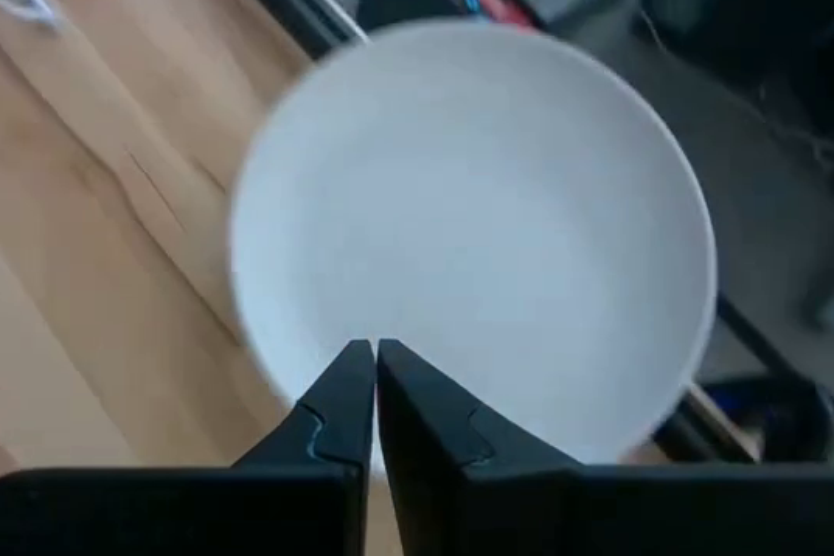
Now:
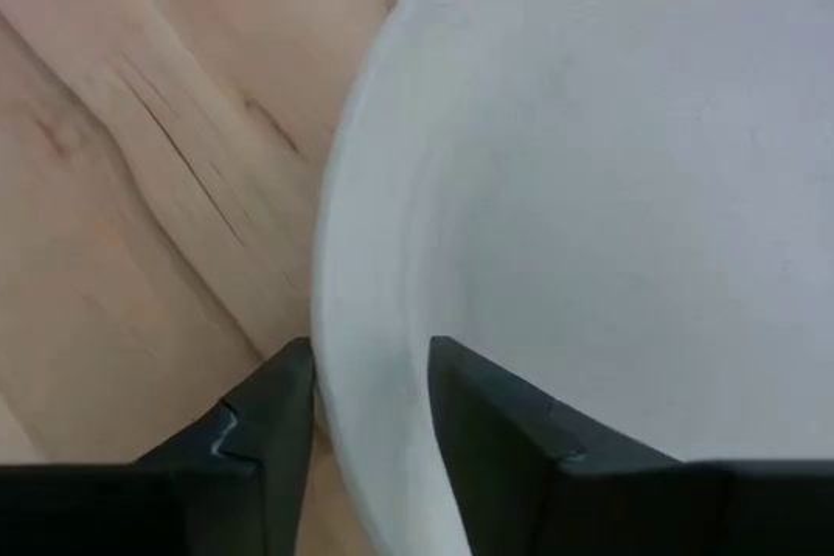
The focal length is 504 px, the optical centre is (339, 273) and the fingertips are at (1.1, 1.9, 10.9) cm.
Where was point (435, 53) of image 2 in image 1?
[295, 134]
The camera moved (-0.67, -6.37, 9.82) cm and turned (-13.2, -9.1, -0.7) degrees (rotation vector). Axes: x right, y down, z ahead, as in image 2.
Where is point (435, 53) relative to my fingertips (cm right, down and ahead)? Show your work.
Match in image 1: (295, 134)
Lens distortion: small
Corrected for the turn = (295, 134) rotated by (13.2, 9.1, 0.7) degrees = (378, -2)
Parallax in x = 378 − 435 = -57 px
Pixels from centre = 378 − 339 = 39 px
Depth = (focal length × move right − pixels from centre × move ahead) ÷ parallax = (504 × (-0.67) − 39 × 9.82) ÷ (-57) = (-337.68 − 382.98) ÷ (-57) = -720.66 ÷ (-57) = 12.6 cm
Right of the camera = (x − centre x) × depth ÷ focal length = (435 − 339) × 12.6 ÷ 504 = 2.4 cm
Down from the camera = (y − centre y) × depth ÷ focal length = (53 − 273) × 12.6 ÷ 504 = -5.5 cm
Offset = (right, down, depth) − fingertips = (2.4, -5.5, 12.6) − (1.1, 1.9, 10.9) = (1.3, -7.4, 1.7) cm
Between the fingers? no
